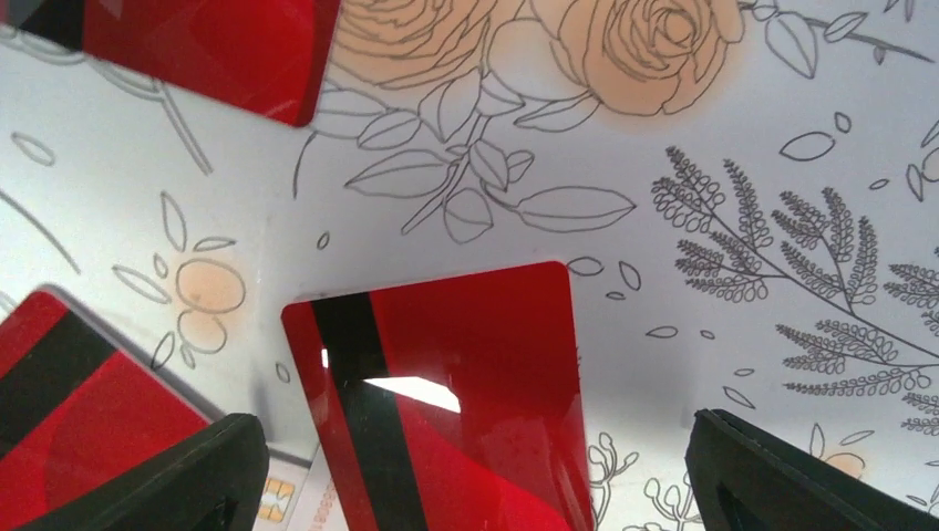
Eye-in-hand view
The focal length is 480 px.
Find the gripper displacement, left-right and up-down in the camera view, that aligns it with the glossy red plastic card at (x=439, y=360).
About 0.3 inches to the left and 0.6 inches up.
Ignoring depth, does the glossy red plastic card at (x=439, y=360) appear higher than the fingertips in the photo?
Yes.
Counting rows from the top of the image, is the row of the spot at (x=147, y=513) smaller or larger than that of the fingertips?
The row number is larger for the spot at (x=147, y=513).
